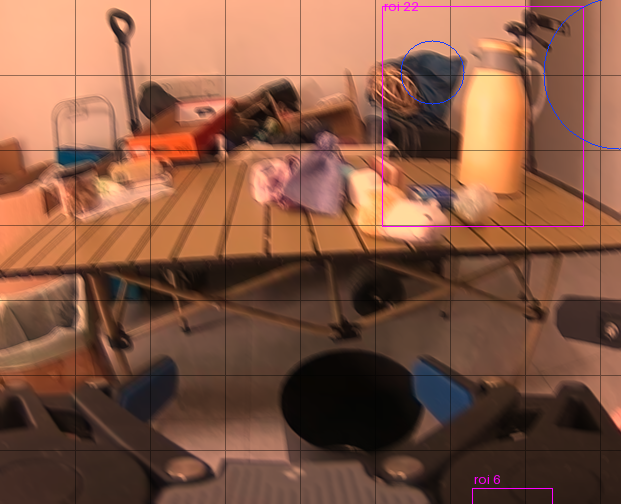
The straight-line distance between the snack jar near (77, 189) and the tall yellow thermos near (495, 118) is 82 cm.
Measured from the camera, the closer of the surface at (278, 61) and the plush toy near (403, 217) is the plush toy near (403, 217).
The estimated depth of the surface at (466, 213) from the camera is 51 cm.
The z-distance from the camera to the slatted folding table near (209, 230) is 53 cm.
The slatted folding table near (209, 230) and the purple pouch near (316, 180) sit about 18 cm from each other.
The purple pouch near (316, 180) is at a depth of 58 cm.
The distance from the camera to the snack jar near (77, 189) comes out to 61 cm.
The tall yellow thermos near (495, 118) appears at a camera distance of 62 cm.
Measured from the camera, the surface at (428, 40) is 132 cm away.
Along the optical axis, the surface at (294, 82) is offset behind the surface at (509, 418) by 128 cm.
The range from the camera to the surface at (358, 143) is 108 cm.
